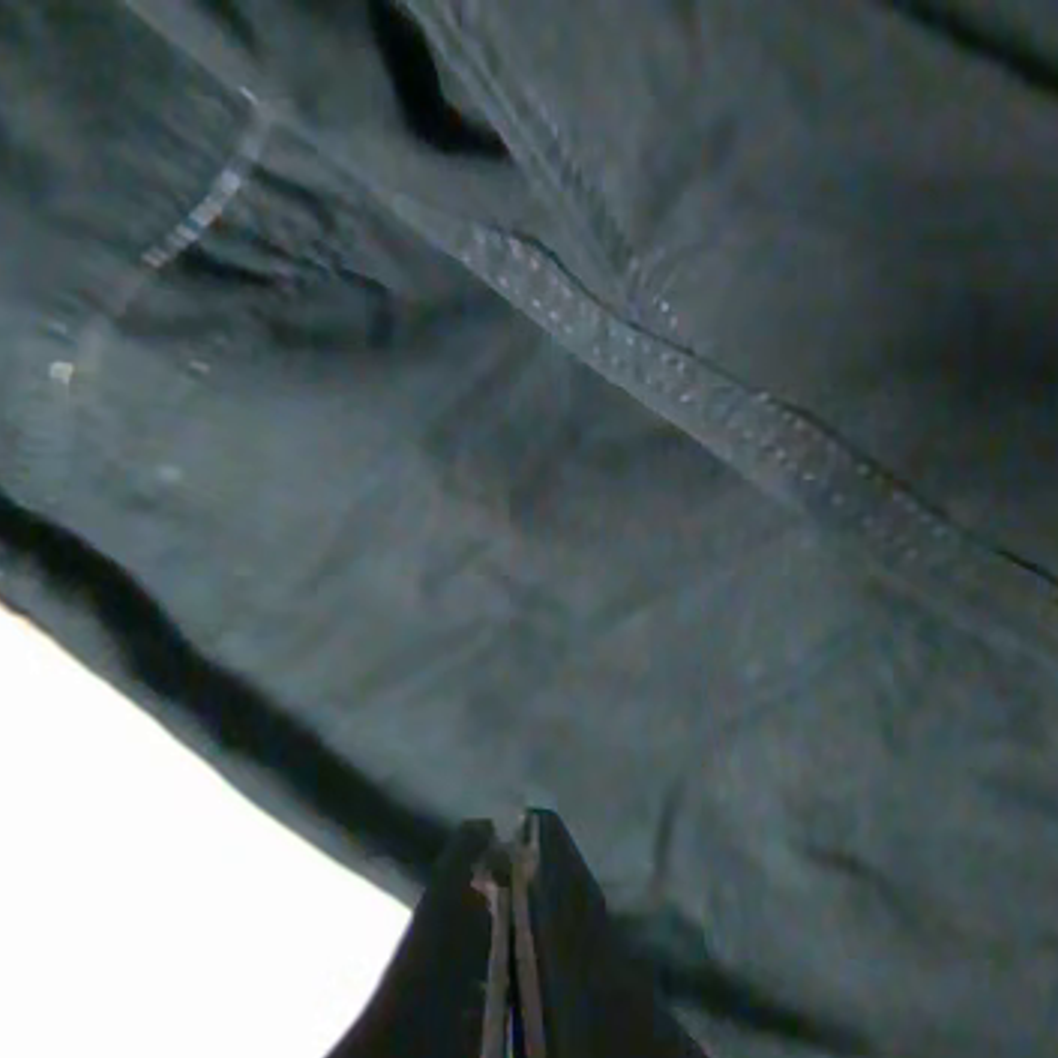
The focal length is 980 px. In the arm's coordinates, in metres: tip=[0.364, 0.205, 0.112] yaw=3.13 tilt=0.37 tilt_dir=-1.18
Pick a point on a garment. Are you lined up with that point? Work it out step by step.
Garment: pixel (705, 421)
Spot straight below the gripper: (586, 645)
Gap right in the image ≈ 0.024 m
Gap up in the image ≈ 0.049 m
Image right, in the arm's axes = (cos(yaw), sin(yaw)) = (cos(3.13), sin(3.13)) = (-1.000, 0.012)
Image up, in the arm's axes = (-sin(yaw), cos(yaw)) = (-0.012, -1.000)
Move = gap right × image right + gap up × image up = 0.024 × (-1.000, 0.012) + 0.049 × (-0.012, -1.000) = (-0.025, -0.049) m
Goal = tip + move = (0.364, 0.205) + (-0.025, -0.049) = (0.339, 0.156) m
Length of the move = √((-0.025)² + (-0.049)²) = 0.055 m
Lined up (within 0.02 m)? 0.055 ≥ 0.02, so no
